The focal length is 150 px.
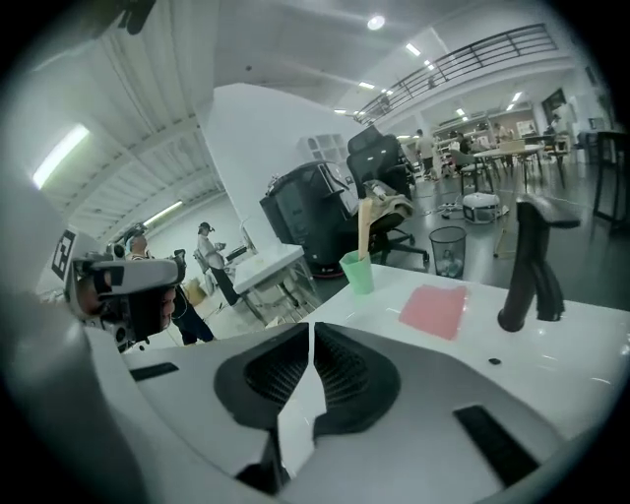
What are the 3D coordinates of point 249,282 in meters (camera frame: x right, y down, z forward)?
(-0.376, 0.188, 0.804)

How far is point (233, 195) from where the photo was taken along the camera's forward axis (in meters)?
1.472

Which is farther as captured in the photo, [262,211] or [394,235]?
[262,211]

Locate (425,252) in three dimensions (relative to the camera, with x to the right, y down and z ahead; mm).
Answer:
(849, 25, 990)

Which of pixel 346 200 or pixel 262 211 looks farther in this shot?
pixel 262 211

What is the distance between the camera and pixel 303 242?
4.898 ft

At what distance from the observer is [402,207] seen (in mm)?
862

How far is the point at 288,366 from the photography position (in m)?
0.076

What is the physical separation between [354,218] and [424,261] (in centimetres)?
67.9

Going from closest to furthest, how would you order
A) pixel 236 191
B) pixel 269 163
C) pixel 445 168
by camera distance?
pixel 236 191 < pixel 269 163 < pixel 445 168

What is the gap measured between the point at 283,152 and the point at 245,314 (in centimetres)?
272.7

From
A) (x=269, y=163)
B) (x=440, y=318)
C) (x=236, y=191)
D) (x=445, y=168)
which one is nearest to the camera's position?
(x=440, y=318)

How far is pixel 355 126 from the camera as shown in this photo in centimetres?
303.3

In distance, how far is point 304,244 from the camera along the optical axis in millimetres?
1493

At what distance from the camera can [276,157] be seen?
2081 millimetres

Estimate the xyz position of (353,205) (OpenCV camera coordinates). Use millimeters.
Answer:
(398, -452, 1467)

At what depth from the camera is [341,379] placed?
0.235ft

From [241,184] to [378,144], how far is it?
1.484 meters

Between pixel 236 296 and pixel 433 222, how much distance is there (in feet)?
11.512

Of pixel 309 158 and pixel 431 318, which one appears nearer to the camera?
pixel 431 318

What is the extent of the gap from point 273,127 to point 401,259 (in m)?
2.732

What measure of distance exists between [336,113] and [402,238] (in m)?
3.455

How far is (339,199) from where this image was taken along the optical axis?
131.7 centimetres
